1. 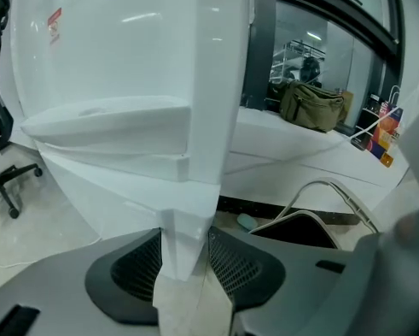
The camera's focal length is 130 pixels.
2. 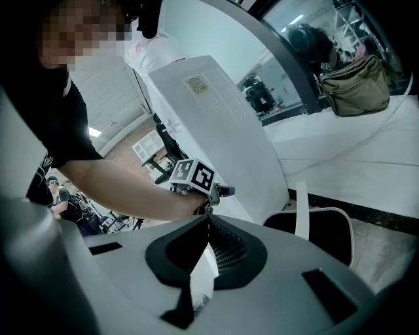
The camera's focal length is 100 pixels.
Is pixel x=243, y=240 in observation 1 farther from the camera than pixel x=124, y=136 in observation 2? No.
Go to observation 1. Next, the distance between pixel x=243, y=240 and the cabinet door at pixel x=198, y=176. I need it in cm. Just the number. 5.3
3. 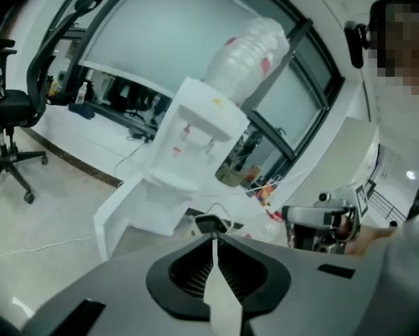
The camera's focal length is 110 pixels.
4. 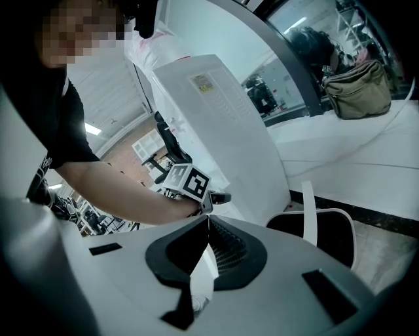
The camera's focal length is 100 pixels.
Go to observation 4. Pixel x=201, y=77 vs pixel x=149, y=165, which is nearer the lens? pixel x=201, y=77
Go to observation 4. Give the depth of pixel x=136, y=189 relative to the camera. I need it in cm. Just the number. 15.8
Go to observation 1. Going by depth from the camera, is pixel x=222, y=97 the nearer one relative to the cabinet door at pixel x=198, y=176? Yes.
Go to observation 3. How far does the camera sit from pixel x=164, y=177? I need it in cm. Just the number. 47.4
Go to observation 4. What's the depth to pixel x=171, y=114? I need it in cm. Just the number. 33.2
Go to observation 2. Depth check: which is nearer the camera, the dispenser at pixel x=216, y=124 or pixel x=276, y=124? dispenser at pixel x=216, y=124
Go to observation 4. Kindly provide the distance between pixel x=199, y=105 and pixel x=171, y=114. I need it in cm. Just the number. 13.1
